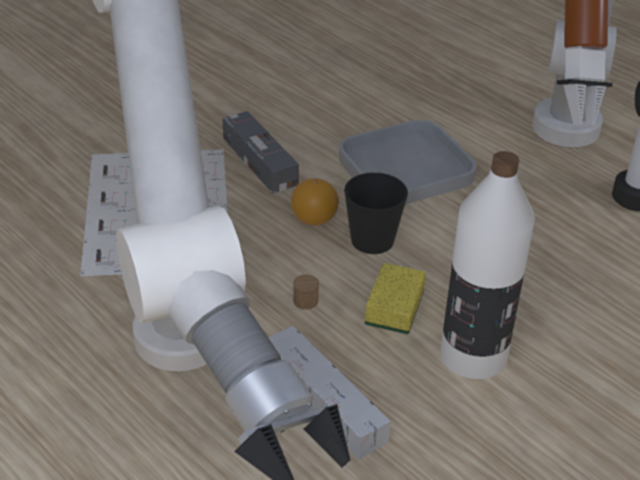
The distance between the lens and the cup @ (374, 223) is 5.0 ft.
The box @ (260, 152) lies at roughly 5.5 ft from the camera.
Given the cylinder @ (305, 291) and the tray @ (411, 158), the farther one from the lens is the tray.
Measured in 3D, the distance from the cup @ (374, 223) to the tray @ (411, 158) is 0.9 ft.
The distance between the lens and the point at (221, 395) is 4.4 ft.
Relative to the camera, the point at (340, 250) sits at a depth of 5.2 ft.
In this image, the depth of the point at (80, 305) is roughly 4.8 ft.
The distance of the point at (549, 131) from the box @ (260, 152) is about 1.6 ft.
